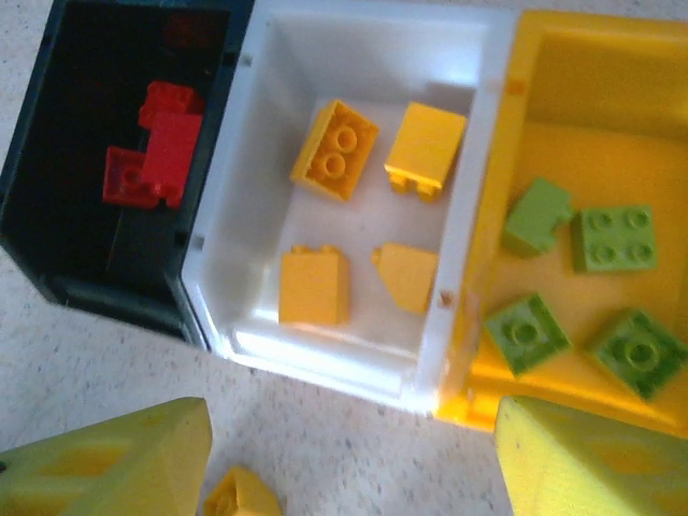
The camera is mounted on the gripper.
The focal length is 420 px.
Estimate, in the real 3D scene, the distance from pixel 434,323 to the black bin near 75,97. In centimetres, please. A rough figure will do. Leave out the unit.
24
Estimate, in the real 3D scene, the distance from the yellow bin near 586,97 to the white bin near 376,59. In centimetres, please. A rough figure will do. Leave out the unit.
10
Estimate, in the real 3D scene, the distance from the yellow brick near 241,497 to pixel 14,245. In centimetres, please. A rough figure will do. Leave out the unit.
18
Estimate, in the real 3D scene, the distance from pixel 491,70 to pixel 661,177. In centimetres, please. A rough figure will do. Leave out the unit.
12
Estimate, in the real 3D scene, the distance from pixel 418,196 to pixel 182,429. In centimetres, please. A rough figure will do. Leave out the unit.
20
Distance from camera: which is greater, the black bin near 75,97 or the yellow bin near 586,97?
black bin
